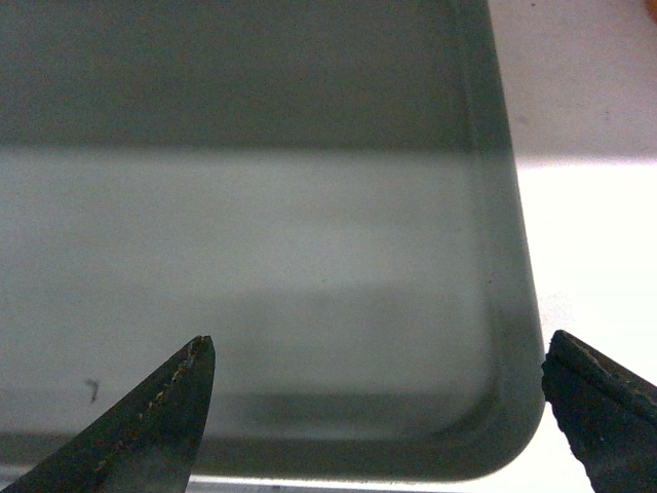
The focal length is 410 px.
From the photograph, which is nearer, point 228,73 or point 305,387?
point 305,387

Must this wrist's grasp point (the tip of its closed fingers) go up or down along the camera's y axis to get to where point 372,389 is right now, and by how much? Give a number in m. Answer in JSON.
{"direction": "down", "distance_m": 0.022}

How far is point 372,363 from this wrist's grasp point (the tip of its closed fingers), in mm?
42

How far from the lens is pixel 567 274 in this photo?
0.520 ft

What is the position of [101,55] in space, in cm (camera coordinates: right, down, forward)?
(-11.9, -10.1, 20.6)

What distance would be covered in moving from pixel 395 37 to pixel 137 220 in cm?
15.1

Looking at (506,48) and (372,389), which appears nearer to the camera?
(372,389)

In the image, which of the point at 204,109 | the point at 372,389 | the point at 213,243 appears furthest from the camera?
the point at 204,109

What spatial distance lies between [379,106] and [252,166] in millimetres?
65

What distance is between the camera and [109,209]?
168 millimetres

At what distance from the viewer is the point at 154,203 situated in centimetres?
16.8

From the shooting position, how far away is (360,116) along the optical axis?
185 millimetres

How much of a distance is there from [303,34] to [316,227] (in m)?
0.112

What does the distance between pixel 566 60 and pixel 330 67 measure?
0.118 meters

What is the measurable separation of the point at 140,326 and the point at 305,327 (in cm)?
6.0

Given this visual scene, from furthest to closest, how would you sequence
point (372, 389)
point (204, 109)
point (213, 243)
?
point (204, 109) > point (213, 243) > point (372, 389)

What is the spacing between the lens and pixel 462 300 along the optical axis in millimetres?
149

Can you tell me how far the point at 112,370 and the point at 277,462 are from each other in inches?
2.60

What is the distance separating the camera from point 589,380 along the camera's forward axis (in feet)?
0.272

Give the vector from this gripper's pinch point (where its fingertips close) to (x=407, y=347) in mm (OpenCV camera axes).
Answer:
(15, 9, 42)

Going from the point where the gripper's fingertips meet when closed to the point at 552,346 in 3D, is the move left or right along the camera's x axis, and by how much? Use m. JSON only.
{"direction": "right", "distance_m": 0.041}

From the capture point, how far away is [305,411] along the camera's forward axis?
0.442 feet

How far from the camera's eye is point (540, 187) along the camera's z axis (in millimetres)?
175

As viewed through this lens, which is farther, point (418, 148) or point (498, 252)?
point (418, 148)

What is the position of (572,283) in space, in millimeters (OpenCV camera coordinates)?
(90, 11, 157)

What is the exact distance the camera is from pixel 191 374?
0.283 ft

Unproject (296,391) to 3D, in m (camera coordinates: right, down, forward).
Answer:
(-0.014, 0.046, 0.137)
